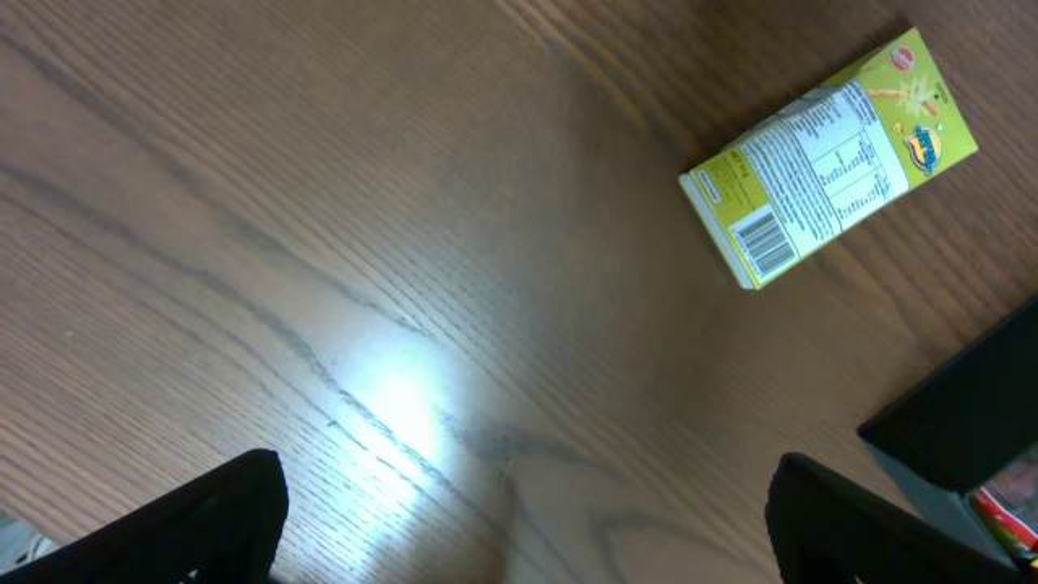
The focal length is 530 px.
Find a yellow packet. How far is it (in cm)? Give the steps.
Position in the image: (870, 135)
Edges: (712, 235), (946, 87)
Span in pixels = √((946 - 712)² + (235 - 87)²) = 277 px
True span ≈ 15.1 cm
Distance from the camera = focal length × true span / span in pixels = 530 × 15.1 / 277 = 28.9 cm
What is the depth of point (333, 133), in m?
0.316
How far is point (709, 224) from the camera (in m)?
0.305
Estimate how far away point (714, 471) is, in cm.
34.5
